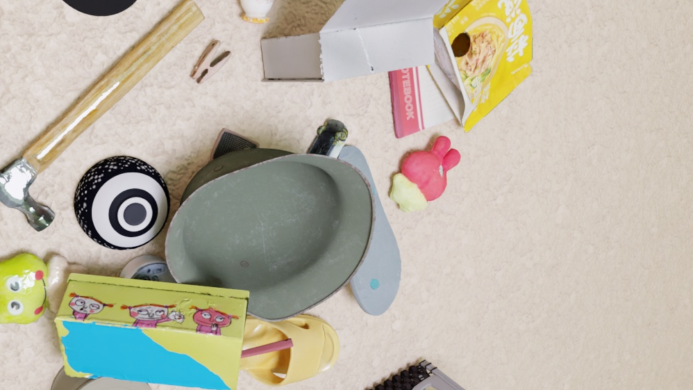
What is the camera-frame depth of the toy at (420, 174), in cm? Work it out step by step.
Edge pixels: (447, 136), (402, 211)
Real size across the view ~ 13.7 cm
Size in the image = sqrt((447 - 402)**2 + (211 - 136)**2) = 87 px
Focal length ~ 640 px
Distance from the camera = focal length * real size / size in the image = 640 * 13.7 / 87 = 100.8 cm
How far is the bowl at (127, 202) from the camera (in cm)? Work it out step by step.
Edge pixels: (73, 202), (169, 202)
Real size across the view ~ 12.0 cm
Size in the image = 169 - 73 = 96 px
Distance from the camera = focal length * real size / size in the image = 640 * 12.0 / 96 = 80.0 cm
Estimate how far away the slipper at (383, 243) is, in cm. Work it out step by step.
Edge pixels: (357, 148), (371, 315)
Real size across the view ~ 26.0 cm
Size in the image = sqrt((371 - 357)**2 + (315 - 148)**2) = 168 px
Distance from the camera = focal length * real size / size in the image = 640 * 26.0 / 168 = 99.0 cm
